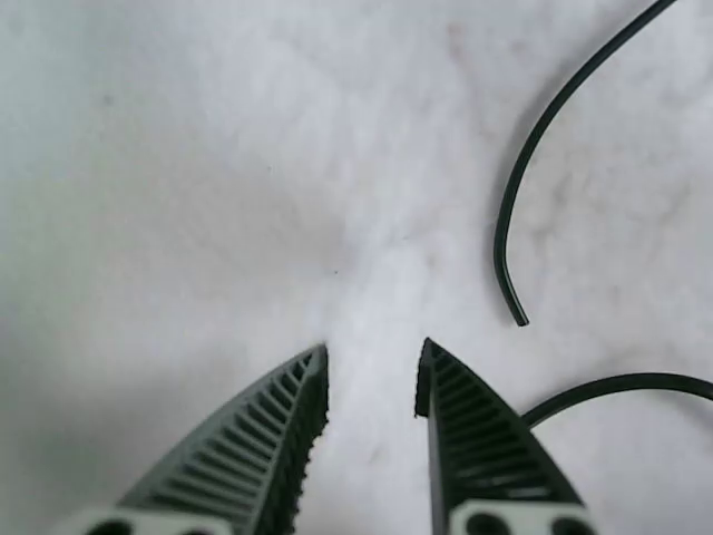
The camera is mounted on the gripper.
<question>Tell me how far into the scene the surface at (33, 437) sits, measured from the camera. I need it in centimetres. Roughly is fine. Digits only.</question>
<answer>17</answer>
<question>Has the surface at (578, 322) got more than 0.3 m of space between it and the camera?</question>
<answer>No.</answer>
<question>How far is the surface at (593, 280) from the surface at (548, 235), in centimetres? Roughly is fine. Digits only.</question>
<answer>2</answer>
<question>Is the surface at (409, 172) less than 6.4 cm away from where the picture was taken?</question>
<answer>No.</answer>
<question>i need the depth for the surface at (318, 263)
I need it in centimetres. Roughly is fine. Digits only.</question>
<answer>16</answer>
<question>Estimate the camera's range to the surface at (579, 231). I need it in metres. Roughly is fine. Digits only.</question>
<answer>0.15</answer>
